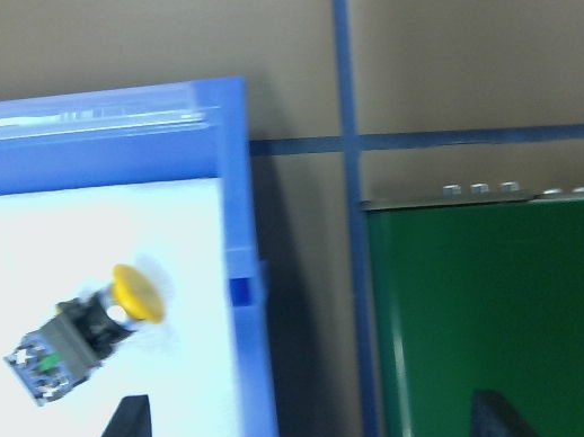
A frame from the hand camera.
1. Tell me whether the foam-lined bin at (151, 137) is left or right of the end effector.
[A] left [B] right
A
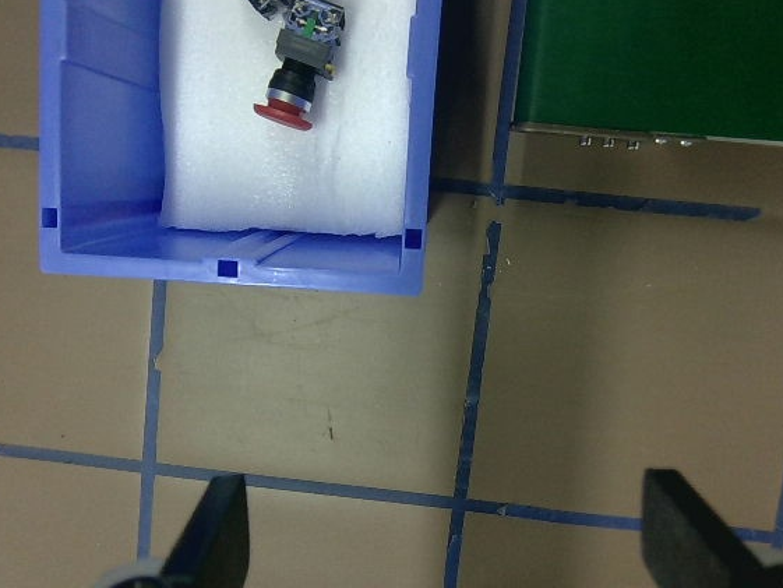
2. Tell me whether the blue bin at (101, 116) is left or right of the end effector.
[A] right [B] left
B
